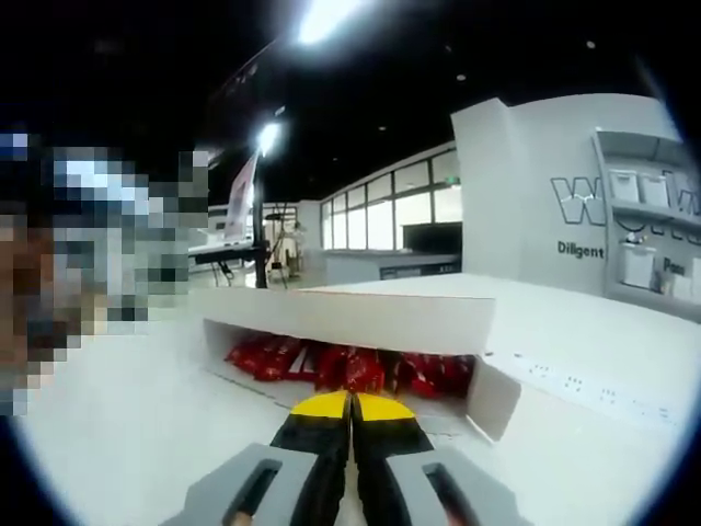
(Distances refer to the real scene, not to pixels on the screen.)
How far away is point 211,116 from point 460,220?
293.5cm

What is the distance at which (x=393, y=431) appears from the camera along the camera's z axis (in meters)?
0.072

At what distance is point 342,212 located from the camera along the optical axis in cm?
483.3

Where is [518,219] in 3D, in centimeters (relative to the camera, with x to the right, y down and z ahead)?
(160.1, -60.2, 171.3)

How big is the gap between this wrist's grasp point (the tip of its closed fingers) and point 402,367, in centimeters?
4.3

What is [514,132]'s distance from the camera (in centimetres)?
148.0

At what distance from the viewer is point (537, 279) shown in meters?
1.665

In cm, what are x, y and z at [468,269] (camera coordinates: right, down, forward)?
(131.0, -15.4, 233.1)

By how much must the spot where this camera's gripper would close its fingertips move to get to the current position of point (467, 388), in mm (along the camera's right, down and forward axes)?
(72, 20, 10)

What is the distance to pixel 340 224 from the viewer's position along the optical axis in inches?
192.79

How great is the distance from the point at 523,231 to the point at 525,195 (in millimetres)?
355

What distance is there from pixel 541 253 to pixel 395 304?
7.639 ft

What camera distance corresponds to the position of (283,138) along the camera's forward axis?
273.1 centimetres

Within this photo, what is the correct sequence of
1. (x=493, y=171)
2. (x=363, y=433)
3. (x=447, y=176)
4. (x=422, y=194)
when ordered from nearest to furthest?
(x=363, y=433) < (x=493, y=171) < (x=447, y=176) < (x=422, y=194)

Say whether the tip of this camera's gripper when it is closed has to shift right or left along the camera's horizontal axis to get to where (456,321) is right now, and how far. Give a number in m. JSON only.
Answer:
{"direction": "right", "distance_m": 0.044}

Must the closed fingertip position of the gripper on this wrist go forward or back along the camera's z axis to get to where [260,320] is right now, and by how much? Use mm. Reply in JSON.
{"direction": "forward", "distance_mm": 24}

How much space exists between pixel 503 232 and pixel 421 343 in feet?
7.724

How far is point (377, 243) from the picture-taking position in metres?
4.538

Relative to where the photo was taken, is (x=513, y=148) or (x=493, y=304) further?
(x=513, y=148)

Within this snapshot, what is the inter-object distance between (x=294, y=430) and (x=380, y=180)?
4572mm

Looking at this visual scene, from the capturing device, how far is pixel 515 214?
1.728m

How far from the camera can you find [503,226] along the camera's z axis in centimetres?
186.7

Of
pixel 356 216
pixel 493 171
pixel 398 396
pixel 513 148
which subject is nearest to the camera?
pixel 398 396

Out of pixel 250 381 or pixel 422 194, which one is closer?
pixel 250 381

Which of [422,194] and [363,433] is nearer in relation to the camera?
[363,433]

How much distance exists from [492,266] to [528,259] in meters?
0.419

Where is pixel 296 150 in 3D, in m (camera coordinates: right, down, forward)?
(-0.861, -2.105, 3.175)
